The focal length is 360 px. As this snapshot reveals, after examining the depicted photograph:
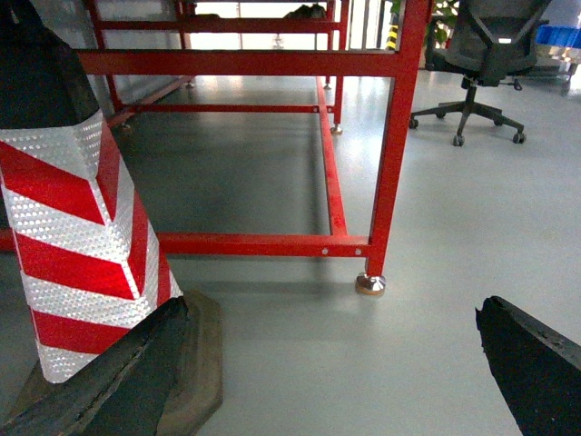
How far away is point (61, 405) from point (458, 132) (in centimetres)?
211.3

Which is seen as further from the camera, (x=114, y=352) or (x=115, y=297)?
(x=115, y=297)

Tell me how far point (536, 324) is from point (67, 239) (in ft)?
1.841

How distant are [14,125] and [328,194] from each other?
0.795 meters

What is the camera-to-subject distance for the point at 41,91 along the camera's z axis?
0.429m

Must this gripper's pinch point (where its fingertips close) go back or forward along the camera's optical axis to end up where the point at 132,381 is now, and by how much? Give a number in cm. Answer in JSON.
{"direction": "back", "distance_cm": 3.0}

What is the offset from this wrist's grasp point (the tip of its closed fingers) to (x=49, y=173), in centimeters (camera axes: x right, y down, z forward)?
(-32.8, -9.1, 36.3)

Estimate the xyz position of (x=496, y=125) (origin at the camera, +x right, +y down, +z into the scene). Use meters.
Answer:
(1.219, -0.615, 2.224)

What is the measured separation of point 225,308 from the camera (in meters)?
0.884

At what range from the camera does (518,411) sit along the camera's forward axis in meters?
0.086

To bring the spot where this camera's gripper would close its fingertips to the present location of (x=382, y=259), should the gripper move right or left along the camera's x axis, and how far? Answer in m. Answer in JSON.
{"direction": "right", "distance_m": 0.198}

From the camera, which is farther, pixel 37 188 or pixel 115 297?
pixel 115 297

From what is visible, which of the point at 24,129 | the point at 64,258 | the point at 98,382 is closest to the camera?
the point at 98,382

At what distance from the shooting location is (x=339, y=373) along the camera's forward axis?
0.735 m

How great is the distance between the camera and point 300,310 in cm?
88.1

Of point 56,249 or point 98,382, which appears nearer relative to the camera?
point 98,382

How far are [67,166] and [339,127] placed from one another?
173.0 cm

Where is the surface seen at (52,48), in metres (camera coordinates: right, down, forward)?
(-0.293, -0.212, 0.431)

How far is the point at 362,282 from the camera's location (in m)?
0.929

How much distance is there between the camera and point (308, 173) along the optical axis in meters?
1.579

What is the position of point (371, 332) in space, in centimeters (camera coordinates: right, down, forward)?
(16.8, 24.4, 82.4)

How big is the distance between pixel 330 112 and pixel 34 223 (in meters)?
1.771

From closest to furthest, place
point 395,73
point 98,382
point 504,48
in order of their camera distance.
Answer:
point 98,382, point 395,73, point 504,48

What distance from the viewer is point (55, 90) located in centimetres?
43.5

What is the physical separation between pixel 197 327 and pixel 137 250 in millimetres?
273

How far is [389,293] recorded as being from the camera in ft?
3.036

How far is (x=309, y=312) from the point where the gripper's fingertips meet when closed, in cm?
79.6
